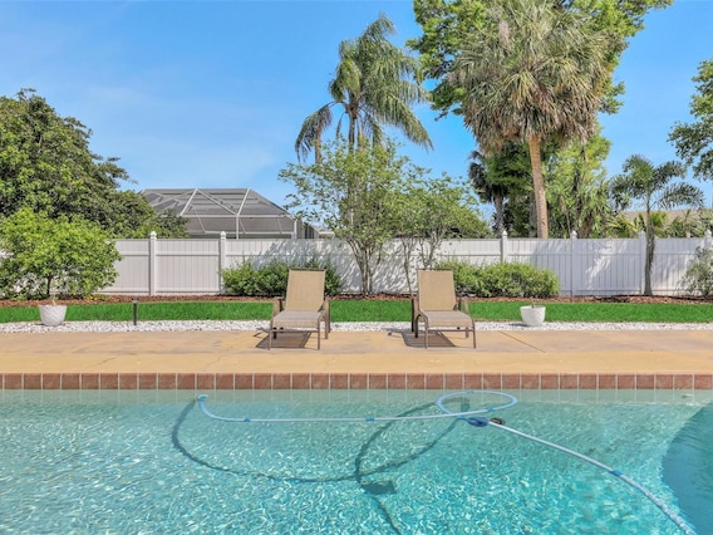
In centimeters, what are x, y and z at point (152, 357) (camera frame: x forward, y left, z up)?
(620, 248, -109)

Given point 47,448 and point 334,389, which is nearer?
point 47,448

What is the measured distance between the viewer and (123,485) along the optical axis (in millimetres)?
3402

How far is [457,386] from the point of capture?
17.2ft

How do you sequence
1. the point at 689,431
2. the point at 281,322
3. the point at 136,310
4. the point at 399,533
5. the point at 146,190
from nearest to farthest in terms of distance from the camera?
the point at 399,533 → the point at 689,431 → the point at 281,322 → the point at 136,310 → the point at 146,190

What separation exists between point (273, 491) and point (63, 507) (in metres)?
1.25

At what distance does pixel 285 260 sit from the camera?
13.5 metres

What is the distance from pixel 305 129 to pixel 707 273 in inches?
521

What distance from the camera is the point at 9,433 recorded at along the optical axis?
434cm

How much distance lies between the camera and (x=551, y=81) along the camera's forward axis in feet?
45.8

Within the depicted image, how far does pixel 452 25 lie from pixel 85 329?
60.6 feet

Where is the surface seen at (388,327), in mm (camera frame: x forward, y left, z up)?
(9345, -588, -1096)

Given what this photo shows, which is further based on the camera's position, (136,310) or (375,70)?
(375,70)

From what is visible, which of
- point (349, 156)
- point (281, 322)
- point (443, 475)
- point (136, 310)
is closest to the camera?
point (443, 475)

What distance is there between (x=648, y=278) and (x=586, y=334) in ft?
22.6

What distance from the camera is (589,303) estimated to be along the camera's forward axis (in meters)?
11.1

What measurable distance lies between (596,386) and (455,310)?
3.06 m

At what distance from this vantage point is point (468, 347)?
278 inches

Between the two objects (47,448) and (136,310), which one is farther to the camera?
(136,310)

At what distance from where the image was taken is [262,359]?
6.04 m

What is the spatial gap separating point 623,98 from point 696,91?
2.65 metres

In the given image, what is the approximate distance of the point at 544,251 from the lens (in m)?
14.0

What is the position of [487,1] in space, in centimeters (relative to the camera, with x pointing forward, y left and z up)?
(1964, -508, 1029)
